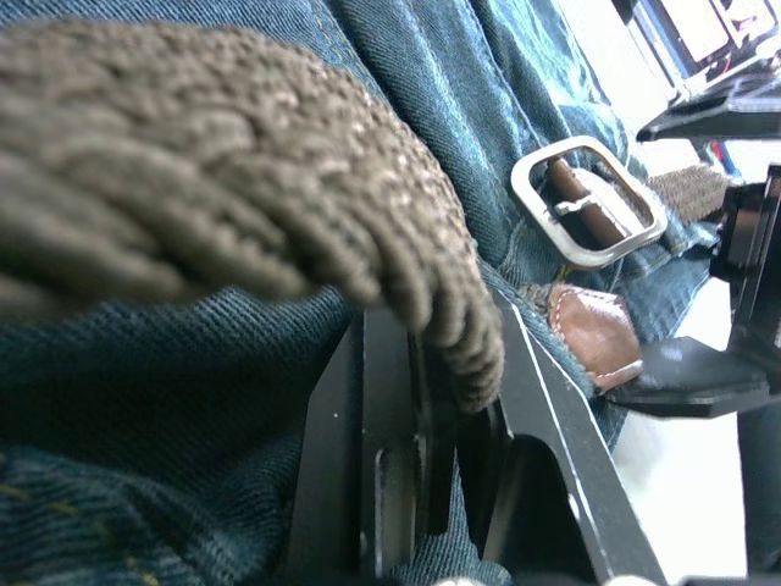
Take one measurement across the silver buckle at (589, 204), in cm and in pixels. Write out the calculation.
True size ≈ 4.4 cm
Edges: (542, 149), (630, 252)
Apparent size = √((630 − 542)² + (252 − 149)²) = 135 px
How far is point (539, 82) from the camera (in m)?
0.19
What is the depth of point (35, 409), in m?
0.06
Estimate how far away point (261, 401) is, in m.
0.08
